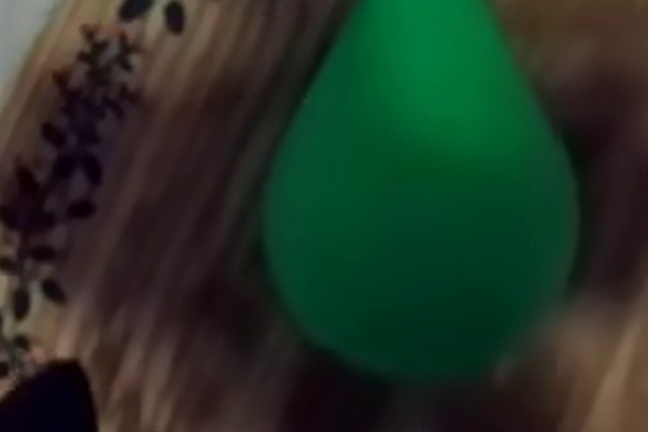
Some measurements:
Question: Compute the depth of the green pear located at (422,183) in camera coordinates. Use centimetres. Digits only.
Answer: 17.9

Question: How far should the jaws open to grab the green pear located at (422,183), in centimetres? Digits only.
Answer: 5.9

